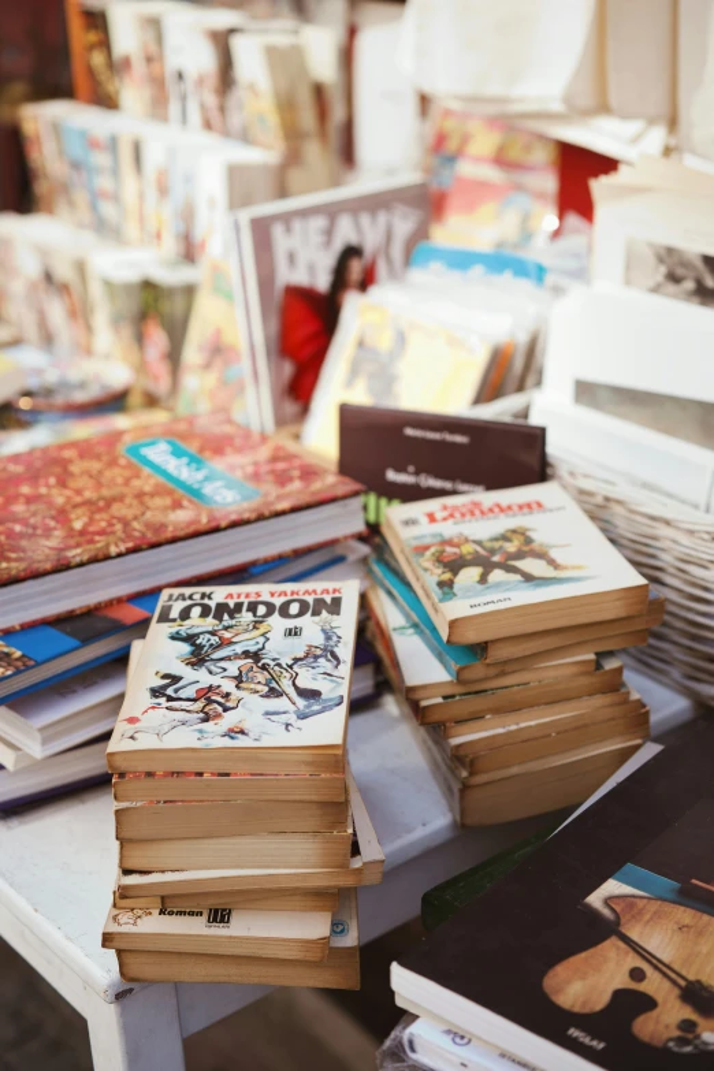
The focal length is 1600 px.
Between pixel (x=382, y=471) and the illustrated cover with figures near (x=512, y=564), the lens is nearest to the illustrated cover with figures near (x=512, y=564).
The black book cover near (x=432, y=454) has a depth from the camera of 102.3 cm.
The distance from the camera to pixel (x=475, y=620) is 83.0 cm.
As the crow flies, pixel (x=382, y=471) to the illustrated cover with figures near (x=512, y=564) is 18.9 cm.
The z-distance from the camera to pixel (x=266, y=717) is 76.1 cm.
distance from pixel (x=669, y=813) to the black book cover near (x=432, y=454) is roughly 30.4 cm
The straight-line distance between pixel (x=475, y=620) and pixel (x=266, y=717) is 13.3 cm.
